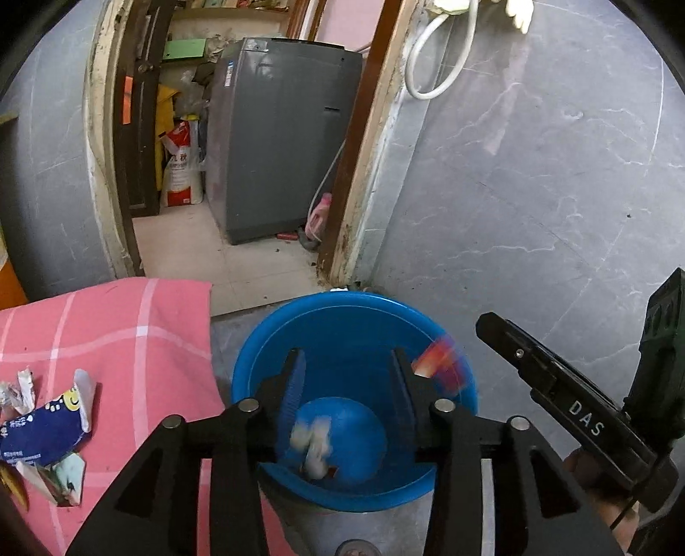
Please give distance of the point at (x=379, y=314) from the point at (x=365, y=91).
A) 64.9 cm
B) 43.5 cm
A) 64.9 cm
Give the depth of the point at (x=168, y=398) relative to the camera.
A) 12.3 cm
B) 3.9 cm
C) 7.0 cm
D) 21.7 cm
A) 12.3 cm
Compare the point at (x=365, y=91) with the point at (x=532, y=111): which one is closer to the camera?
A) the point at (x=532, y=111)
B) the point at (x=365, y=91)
A) the point at (x=532, y=111)
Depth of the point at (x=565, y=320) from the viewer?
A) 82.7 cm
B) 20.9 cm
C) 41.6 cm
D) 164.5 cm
C) 41.6 cm
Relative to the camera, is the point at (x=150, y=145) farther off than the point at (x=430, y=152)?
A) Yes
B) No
A) Yes
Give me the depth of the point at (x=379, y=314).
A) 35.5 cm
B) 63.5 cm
A) 35.5 cm
